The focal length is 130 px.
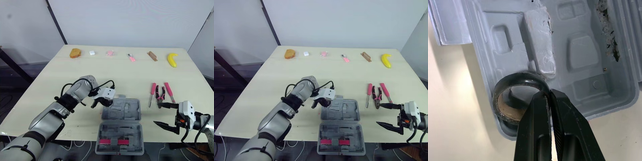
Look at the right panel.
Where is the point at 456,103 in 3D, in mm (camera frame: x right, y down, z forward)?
(-74, 20, 121)

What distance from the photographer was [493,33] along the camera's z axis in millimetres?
113

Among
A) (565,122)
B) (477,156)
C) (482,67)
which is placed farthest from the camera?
(477,156)

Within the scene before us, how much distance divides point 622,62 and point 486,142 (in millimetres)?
143

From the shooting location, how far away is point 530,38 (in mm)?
108

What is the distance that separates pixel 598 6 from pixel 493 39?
0.313ft

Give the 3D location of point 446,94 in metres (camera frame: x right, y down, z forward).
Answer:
(-0.083, 0.013, 0.121)

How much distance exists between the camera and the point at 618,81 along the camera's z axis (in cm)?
11.5

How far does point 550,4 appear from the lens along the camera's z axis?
116 millimetres

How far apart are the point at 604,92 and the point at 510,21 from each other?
106mm

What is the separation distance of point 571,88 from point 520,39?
0.204ft

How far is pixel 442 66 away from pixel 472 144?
0.077 metres

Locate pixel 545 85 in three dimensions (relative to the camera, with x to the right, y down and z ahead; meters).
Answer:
(0.006, 0.003, 0.089)

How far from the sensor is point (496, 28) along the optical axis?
113 millimetres

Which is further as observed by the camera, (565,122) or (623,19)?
(623,19)

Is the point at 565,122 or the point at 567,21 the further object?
the point at 567,21

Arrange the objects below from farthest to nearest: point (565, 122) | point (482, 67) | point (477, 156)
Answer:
point (477, 156), point (482, 67), point (565, 122)

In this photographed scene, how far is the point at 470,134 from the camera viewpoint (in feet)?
0.408

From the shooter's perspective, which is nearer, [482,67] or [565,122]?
[565,122]

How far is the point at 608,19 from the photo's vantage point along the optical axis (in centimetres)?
11.2

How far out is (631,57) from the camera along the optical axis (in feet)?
0.347

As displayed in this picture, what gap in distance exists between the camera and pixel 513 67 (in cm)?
11.3

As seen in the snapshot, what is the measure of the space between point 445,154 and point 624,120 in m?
0.178
